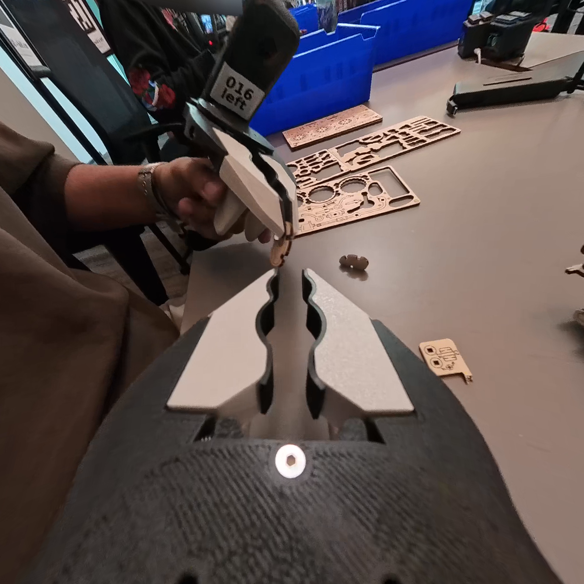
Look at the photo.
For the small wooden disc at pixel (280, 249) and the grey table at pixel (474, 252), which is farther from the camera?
grey table

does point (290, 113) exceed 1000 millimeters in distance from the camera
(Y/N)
N.

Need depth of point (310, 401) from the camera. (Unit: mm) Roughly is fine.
154

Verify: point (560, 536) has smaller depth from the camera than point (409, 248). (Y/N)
Y.

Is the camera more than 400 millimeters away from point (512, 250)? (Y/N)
N.

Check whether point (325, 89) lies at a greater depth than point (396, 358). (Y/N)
Y.

